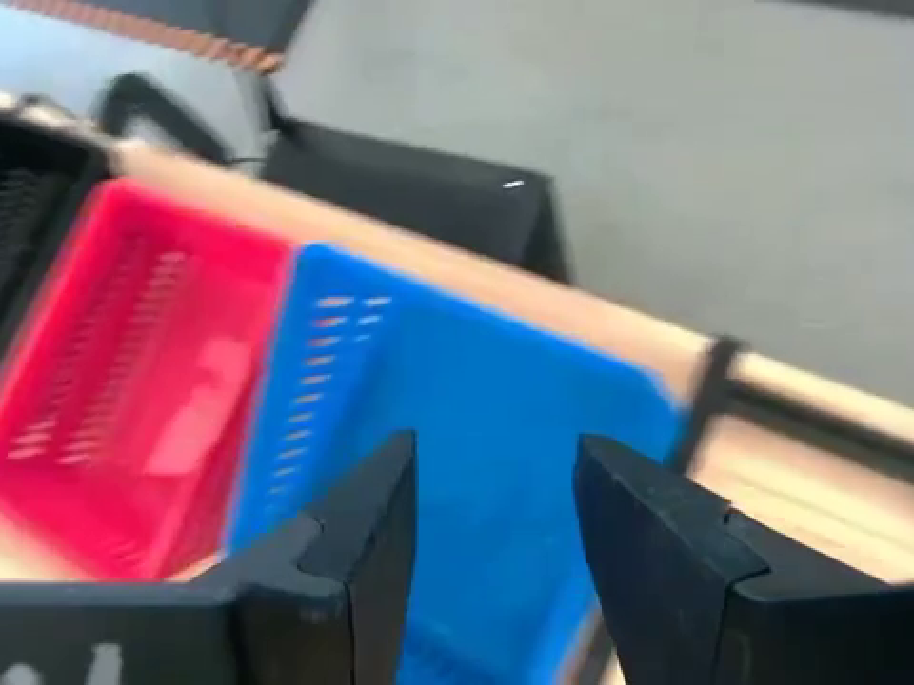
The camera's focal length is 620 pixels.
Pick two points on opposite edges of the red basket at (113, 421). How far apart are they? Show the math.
True size ≈ 15.6 cm
Opposite edges: (70, 558), (203, 214)
Apparent size = √((203 − 70)² + (558 − 214)²) = 369 px
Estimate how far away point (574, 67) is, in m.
1.338
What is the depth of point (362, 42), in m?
1.508
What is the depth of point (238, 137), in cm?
154.7
